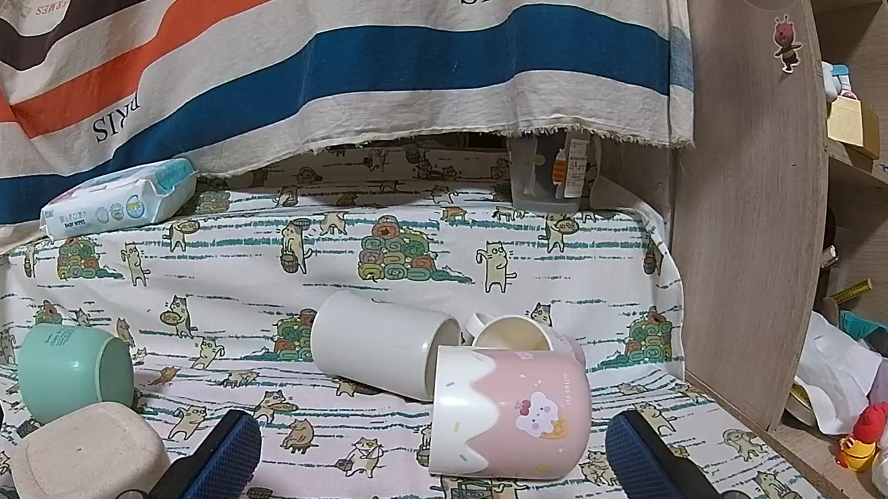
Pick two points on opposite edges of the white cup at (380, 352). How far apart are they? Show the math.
Real size ≈ 7.3 cm
Endpoints: (372, 386), (394, 303)
Apparent size = sqrt((394 - 372)^2 + (386 - 303)^2) = 86 px
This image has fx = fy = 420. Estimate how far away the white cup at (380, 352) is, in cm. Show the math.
Depth = focal length * real size / apparent size = 420 * 7.3 / 86 = 35.7 cm
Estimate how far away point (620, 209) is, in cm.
42.4
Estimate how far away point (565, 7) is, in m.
0.28
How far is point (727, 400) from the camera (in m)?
0.32
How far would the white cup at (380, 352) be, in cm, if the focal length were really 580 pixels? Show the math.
Depth = focal length * real size / apparent size = 580 * 7.3 / 86 = 49.2 cm
